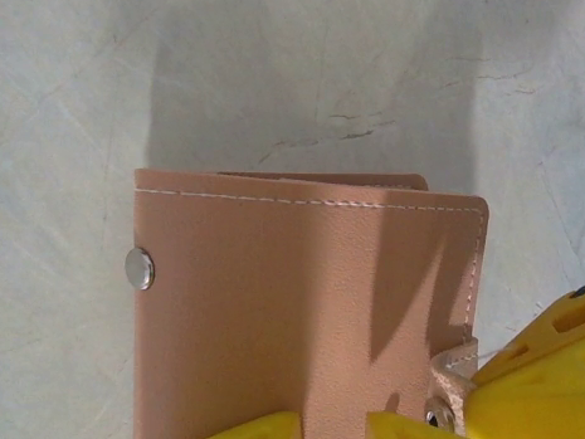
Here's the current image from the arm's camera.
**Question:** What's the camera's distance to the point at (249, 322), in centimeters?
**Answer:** 7.9 centimeters

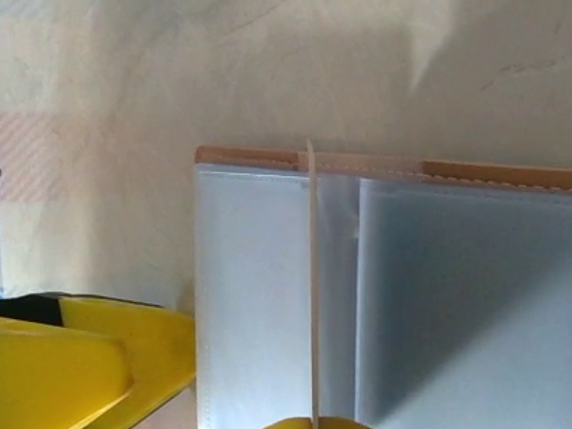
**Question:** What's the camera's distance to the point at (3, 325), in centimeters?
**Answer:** 14.9 centimeters

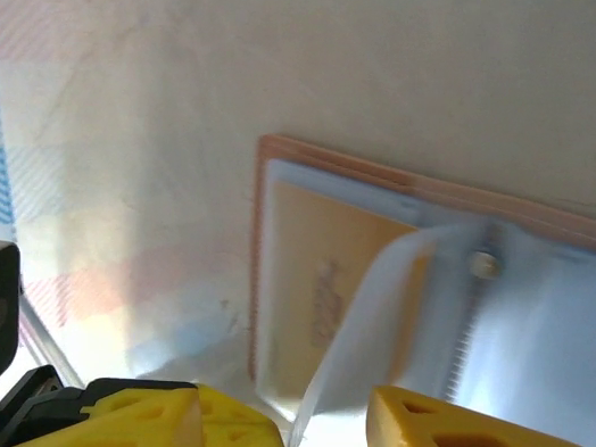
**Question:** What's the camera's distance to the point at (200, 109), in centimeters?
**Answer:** 17.5 centimeters

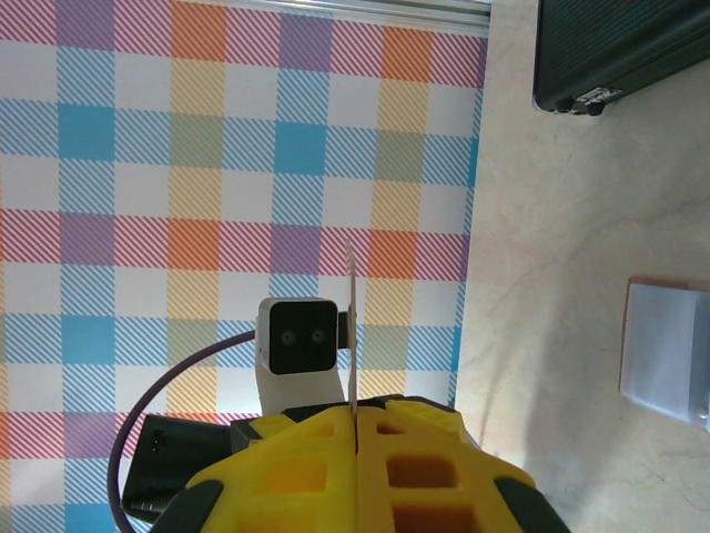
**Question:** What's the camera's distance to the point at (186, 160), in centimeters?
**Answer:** 72.0 centimeters

